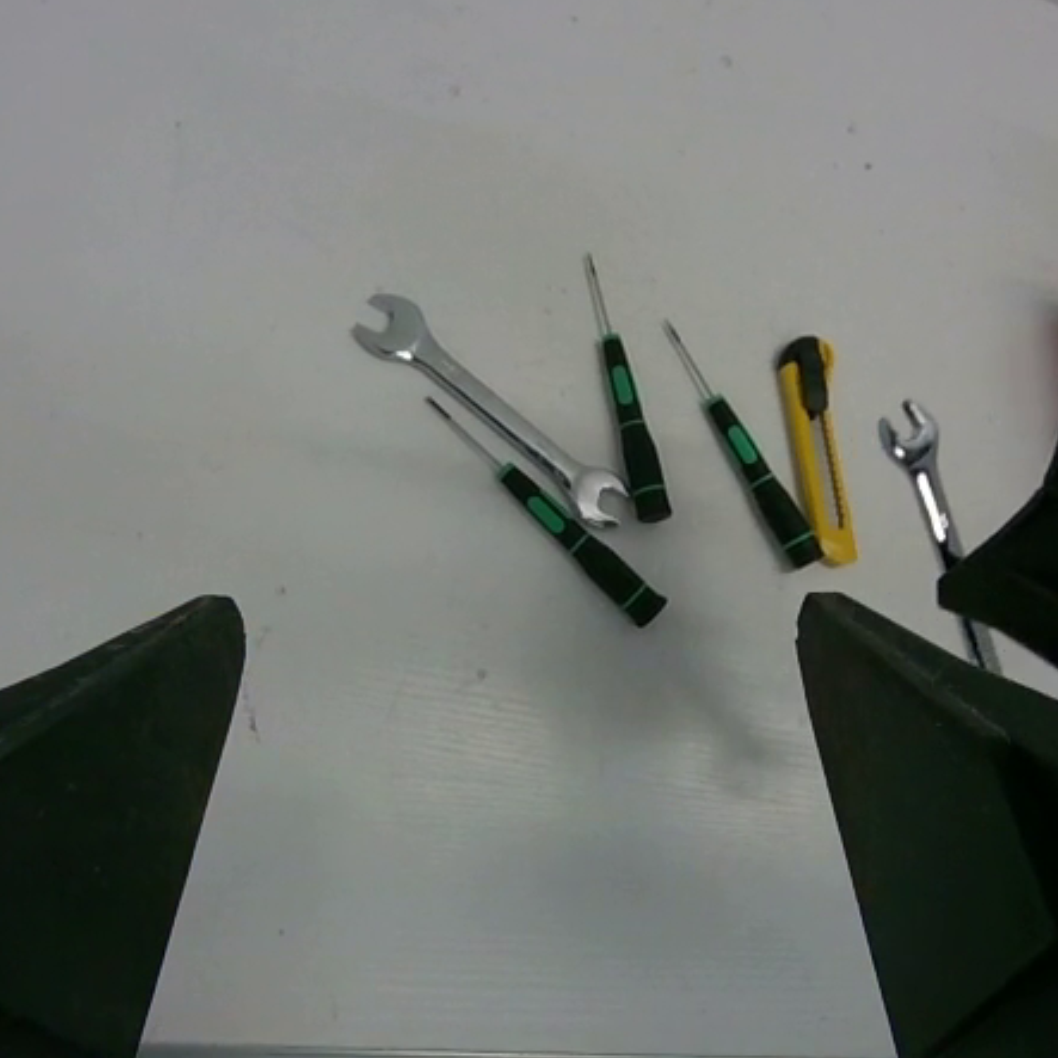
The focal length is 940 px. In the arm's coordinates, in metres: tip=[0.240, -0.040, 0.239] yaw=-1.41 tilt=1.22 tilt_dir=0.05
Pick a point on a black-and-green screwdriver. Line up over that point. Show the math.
Black-and-green screwdriver: at (782, 519)
Going straight down, the gripper lands at: (362, 735)
Offset right in the picture ≈ 0.196 m
Offset up in the picture ≈ 0.106 m
Picture right, in the arm's axes = (cos(yaw), sin(yaw)) = (cos(-1.41), sin(-1.41)) = (0.160, -0.987)
Picture up, in the arm's axes = (-sin(yaw), cos(yaw)) = (0.987, 0.160)
Move = offset right · picture right + offset up · picture up = 0.196 · (0.160, -0.987) + 0.106 · (0.987, 0.160) = (0.136, -0.176) m
Goal = tip + move = (0.240, -0.040) + (0.136, -0.176) = (0.376, -0.216) m
Distance to move = √(0.136² + (-0.176)²) = 0.222 m
Lined up before moving (within 0.02 m)? 0.222 ≥ 0.02, so no
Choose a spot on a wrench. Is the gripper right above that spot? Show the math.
Wrench: at (407, 340)
Going straight down, the gripper lands at: (362, 735)
Offset right in the picture ≈ 0.010 m
Offset up in the picture ≈ 0.180 m
Picture right, in the arm's axes = (cos(yaw), sin(yaw)) = (cos(-1.41), sin(-1.41)) = (0.160, -0.987)
Picture up, in the arm's axes = (-sin(yaw), cos(yaw)) = (0.987, 0.160)
Move = offset right · picture right + offset up · picture up = 0.010 · (0.160, -0.987) + 0.180 · (0.987, 0.160) = (0.179, 0.019) m
Goal = tip + move = (0.240, -0.040) + (0.179, 0.019) = (0.419, -0.021) m
Distance to move = √(0.179² + 0.019²) = 0.180 m
Lined up (within 0.02 m)? 0.180 ≥ 0.02, so no
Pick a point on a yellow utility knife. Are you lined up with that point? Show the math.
Yellow utility knife: at (803, 366)
Going straight down, the gripper lands at: (362, 735)
Offset right in the picture ≈ 0.218 m
Offset up in the picture ≈ 0.193 m
Picture right, in the arm's axes = (cos(yaw), sin(yaw)) = (cos(-1.41), sin(-1.41)) = (0.160, -0.987)
Picture up, in the arm's axes = (-sin(yaw), cos(yaw)) = (0.987, 0.160)
Move = offset right · picture right + offset up · picture up = 0.218 · (0.160, -0.987) + 0.193 · (0.987, 0.160) = (0.225, -0.184) m
Goal = tip + move = (0.240, -0.040) + (0.225, -0.184) = (0.465, -0.224) m
Distance to move = √(0.225² + (-0.184)²) = 0.291 m
Lined up (within 0.02 m)? 0.291 ≥ 0.02, so no
